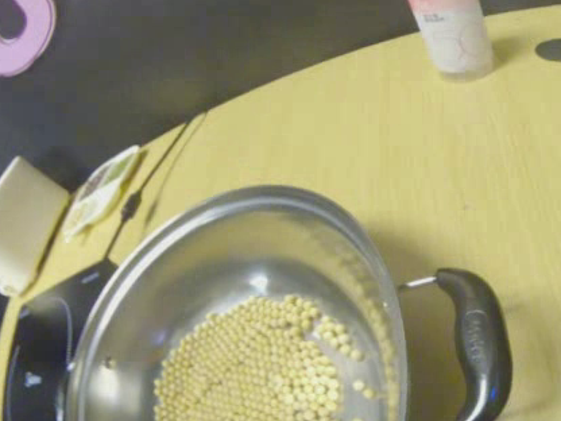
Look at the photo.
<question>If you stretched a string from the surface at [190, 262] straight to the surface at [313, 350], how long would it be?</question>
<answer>13.9 cm</answer>
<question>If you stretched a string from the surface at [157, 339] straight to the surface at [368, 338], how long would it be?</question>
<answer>20.7 cm</answer>
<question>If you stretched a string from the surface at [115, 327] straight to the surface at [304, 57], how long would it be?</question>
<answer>47.8 cm</answer>
